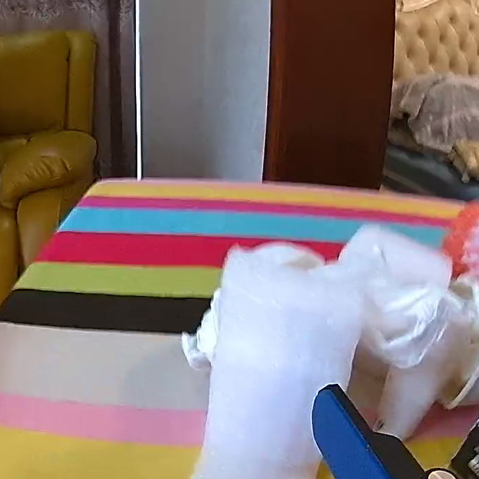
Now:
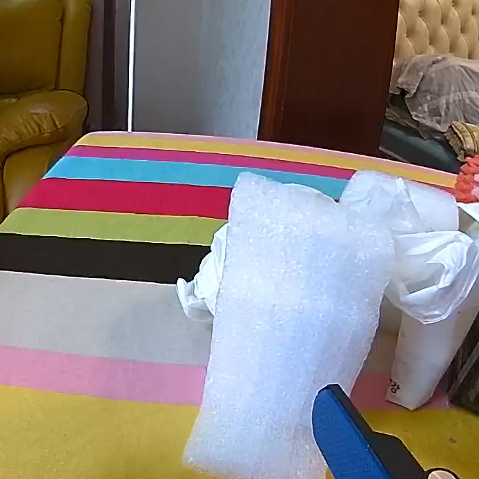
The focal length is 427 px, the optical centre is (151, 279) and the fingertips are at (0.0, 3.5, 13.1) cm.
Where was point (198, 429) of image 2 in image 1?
[200, 466]
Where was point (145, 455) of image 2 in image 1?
out of view
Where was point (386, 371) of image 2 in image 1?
[373, 409]
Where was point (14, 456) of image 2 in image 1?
out of view
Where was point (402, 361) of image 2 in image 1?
[388, 401]
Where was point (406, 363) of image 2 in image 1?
[392, 403]
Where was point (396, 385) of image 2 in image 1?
[382, 421]
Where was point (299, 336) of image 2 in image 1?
[282, 391]
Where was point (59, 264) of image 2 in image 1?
[75, 319]
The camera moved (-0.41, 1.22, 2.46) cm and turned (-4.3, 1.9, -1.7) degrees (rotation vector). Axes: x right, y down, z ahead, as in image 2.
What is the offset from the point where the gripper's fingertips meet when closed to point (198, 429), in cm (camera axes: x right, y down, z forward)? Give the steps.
Same point in image 1: (200, 466)
Lens distortion: large, but it mostly cancels out here
With the camera's turn undone = (200, 466) rotated by (4.3, -1.9, 1.7) degrees = (180, 430)
Disparity in x = 180 - 198 = -18 px
Pixels from centre = 180 - 151 = 29 px
Depth = (focal length · move right - pixels from centre · move ahead) / disparity = (427 · (-0.41) - 29 · 2.46) / (-18) = (-175.07 - 71.34) / (-18) = -246.41 / (-18) = 13.7 cm
Right of the camera ≈ 1.6 cm
Down from the camera ≈ 5.1 cm
From the fingertips = (right, down, depth) - fingertips = (1.6, 5.1, 13.7) - (0.0, 3.5, 13.1) = (1.6, 1.6, 0.6) cm
Between the fingers? maybe
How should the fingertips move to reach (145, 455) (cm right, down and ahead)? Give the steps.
Same point in image 1: out of view, so can't triangulate
Estimated depth ≈ 14.0 cm
Right of the camera ≈ -0.2 cm
Down from the camera ≈ 6.2 cm
From the fingertips = (right, down, depth) - fingertips = (-0.2, 6.2, 14.0) - (0.0, 3.5, 13.1) = (-0.2, 2.7, 0.9) cm
Between the fingers? no
